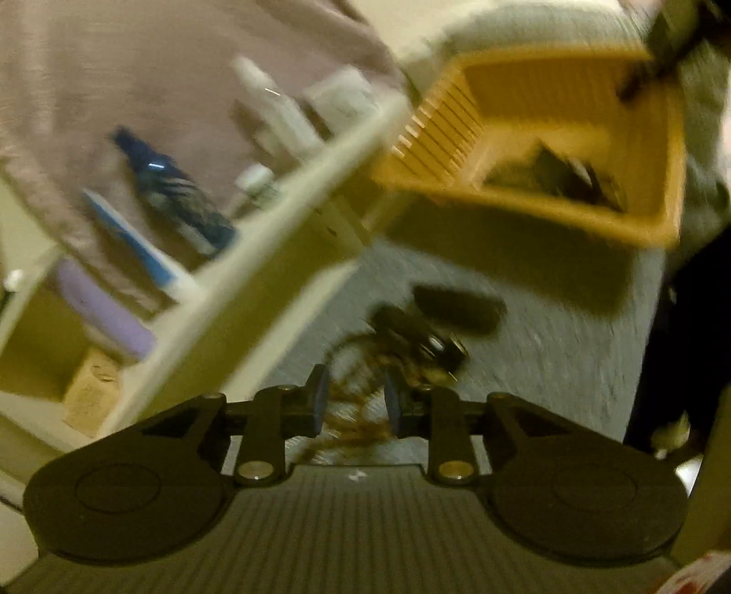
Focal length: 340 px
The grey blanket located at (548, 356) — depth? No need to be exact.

17 centimetres.

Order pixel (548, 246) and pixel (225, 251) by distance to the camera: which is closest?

Pixel (548, 246) sits closer.

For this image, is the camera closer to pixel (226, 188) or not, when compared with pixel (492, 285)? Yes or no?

no

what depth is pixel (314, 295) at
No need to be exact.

35 centimetres.

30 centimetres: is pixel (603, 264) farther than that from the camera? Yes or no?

no

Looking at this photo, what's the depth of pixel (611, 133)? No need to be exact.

Its depth is about 22 centimetres.

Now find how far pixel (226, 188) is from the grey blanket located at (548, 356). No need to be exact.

They're about 31 centimetres apart.

